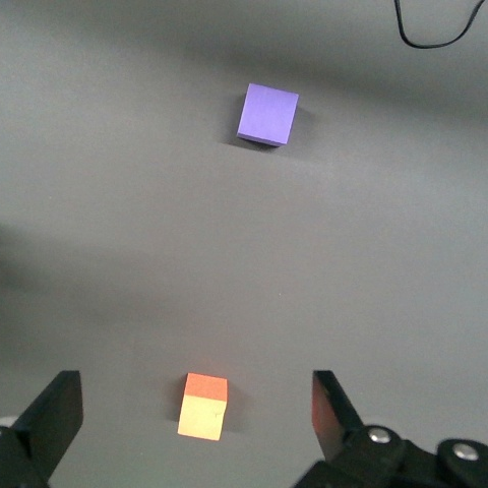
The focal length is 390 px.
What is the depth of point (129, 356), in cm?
60.0
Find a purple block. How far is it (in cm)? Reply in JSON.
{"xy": [269, 107], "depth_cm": 48.2}
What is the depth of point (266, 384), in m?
0.604
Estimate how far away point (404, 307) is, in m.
0.578
